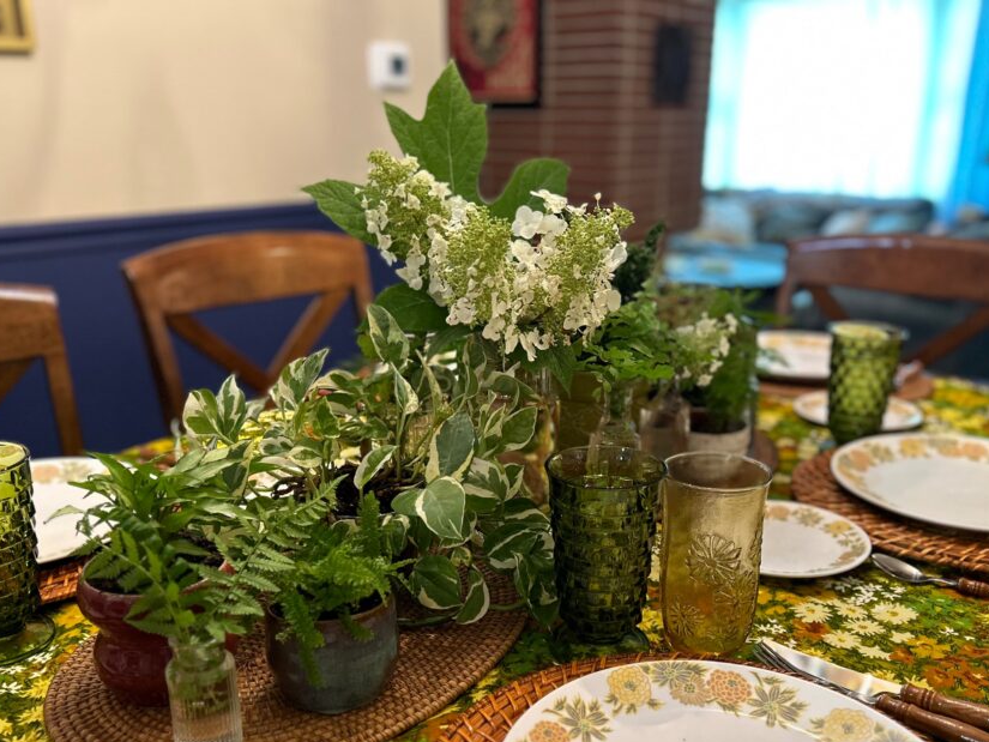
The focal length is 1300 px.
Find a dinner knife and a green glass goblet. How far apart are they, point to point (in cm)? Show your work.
Dinner knife: pixel (927, 701), depth ≈ 80.8 cm
Green glass goblet: pixel (604, 540), depth ≈ 86.1 cm
Offset across the image ≈ 22.0 cm
Depth offset = 86.1 - 80.8 = 5.3 cm
Straight-line distance = √(offset across the image² + depth offset²) = √(22.0² + 5.3²) = 22.6 cm
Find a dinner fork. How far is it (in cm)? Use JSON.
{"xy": [929, 722], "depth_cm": 79.4}
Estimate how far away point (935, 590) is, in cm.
97.7
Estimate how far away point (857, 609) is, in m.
0.948
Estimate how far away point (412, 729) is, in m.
0.803
